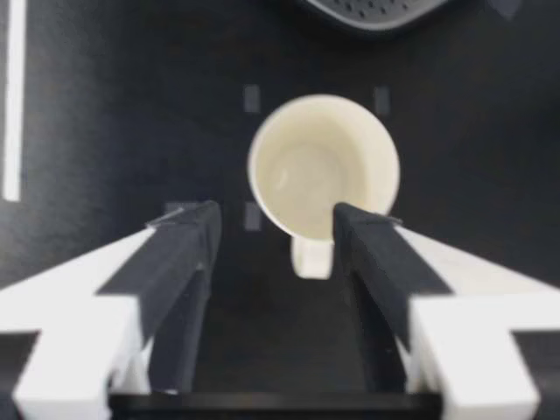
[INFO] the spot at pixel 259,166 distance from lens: 0.319 m
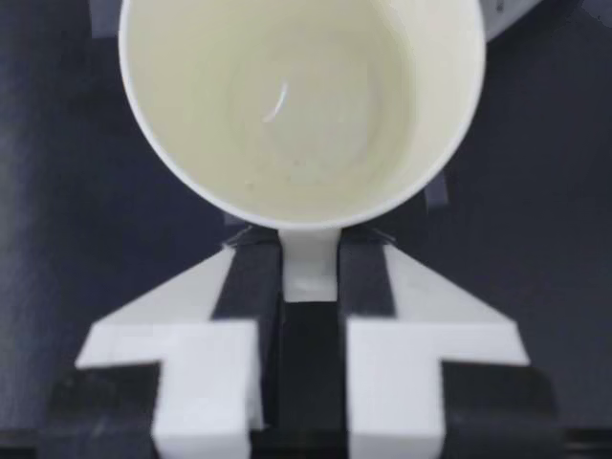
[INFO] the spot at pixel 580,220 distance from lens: 0.271 m
